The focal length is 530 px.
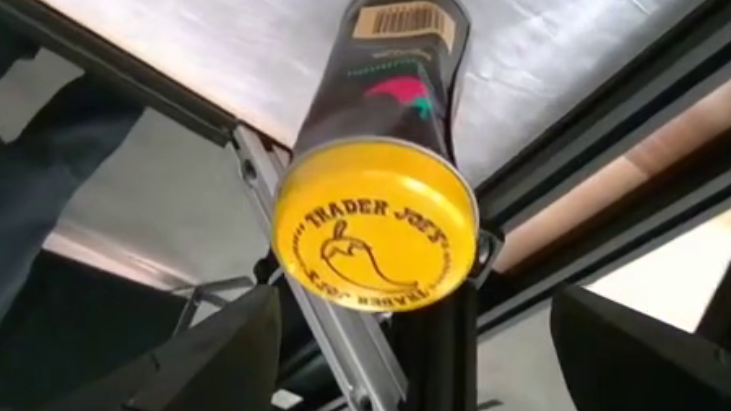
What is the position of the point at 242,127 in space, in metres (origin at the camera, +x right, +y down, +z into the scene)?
(-0.056, -0.035, 0.243)

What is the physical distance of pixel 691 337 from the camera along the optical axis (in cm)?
7.8

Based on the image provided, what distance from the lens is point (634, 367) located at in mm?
77

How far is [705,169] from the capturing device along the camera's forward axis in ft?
0.71

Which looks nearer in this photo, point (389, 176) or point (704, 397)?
point (704, 397)

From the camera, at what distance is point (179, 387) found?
64 millimetres

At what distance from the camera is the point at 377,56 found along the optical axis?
0.490ft

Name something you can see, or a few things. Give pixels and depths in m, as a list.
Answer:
- yellow-lidded jar (374, 166): 0.114 m

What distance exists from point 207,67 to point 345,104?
0.12 metres

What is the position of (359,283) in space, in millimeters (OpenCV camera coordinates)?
(-1, 20, 135)

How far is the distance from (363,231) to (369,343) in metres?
0.11

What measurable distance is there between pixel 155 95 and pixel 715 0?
0.725 feet

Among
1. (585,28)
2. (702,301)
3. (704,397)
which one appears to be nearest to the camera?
(704,397)

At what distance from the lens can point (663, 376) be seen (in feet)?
0.23

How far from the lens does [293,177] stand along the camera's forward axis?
124mm

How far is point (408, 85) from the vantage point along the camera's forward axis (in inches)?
5.38

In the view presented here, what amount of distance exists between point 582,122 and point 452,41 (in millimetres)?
67

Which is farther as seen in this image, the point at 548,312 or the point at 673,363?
the point at 548,312
